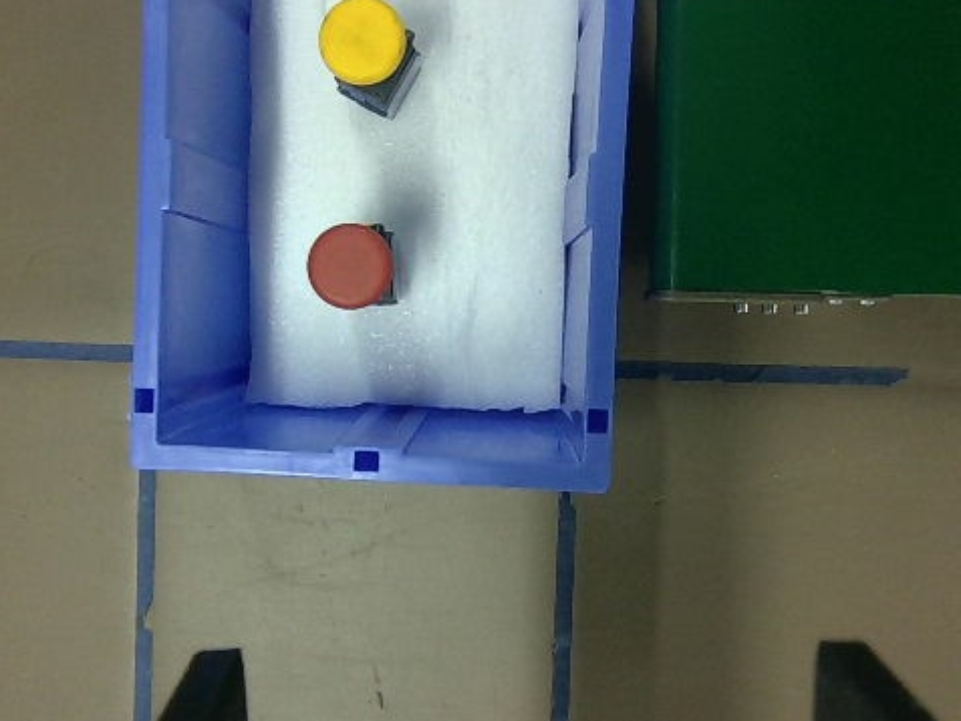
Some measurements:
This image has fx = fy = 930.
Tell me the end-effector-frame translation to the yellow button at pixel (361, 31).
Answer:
Left: 5.4 cm, up: 16.3 cm and forward: 27.4 cm.
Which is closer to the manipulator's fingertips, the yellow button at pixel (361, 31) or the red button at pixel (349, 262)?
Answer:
The red button.
